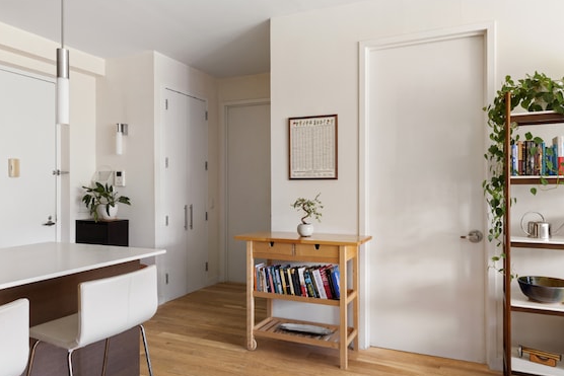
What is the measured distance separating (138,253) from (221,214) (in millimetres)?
2983

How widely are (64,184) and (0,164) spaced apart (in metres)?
0.62

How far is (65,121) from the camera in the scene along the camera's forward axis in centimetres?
215

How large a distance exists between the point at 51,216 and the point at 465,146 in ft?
12.8

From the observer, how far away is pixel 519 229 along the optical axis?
2589 millimetres

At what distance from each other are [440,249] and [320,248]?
0.89m

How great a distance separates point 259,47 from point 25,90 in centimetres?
229

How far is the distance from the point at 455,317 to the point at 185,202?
3082 millimetres

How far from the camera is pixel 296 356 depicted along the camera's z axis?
2877 millimetres

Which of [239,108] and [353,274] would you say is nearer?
[353,274]

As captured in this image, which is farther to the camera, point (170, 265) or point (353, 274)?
point (170, 265)

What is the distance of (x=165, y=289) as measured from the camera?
4236 millimetres

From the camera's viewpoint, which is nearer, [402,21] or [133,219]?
[402,21]

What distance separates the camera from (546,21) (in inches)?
99.7

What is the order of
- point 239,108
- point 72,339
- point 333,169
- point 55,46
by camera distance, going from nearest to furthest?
point 72,339
point 333,169
point 55,46
point 239,108

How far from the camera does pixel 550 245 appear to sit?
7.23 ft

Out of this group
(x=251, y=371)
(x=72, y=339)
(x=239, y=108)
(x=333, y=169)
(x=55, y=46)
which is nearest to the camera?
(x=72, y=339)

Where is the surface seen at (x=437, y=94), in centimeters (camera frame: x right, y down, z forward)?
(114, -68, 284)

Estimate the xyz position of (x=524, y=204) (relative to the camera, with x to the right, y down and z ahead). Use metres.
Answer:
(1.62, 0.11, 2.57)

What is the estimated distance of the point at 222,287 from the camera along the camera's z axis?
490 cm

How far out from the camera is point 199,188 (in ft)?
15.8

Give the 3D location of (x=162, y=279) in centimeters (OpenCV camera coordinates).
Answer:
(-128, 98, 421)

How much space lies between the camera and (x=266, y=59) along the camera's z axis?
172 inches
